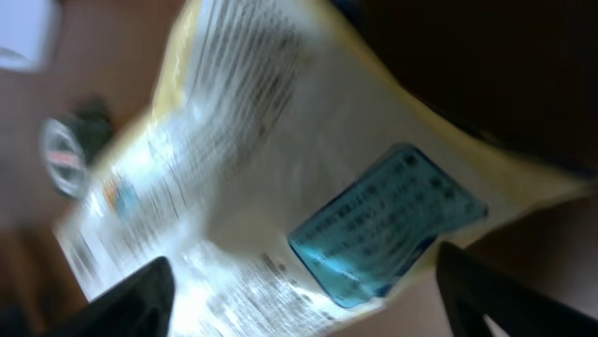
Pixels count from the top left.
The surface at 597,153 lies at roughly 3.3 inches from the camera.
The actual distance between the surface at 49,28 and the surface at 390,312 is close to 13.0 inches.
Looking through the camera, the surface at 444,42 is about 3.9 inches away.
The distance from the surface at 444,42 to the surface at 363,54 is 1.0 inches.
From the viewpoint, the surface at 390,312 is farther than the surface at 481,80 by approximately 1.1 inches.
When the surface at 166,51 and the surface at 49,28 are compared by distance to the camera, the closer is the surface at 166,51.
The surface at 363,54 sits 4.3 inches from the camera.
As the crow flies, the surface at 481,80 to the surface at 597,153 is 1.4 inches.
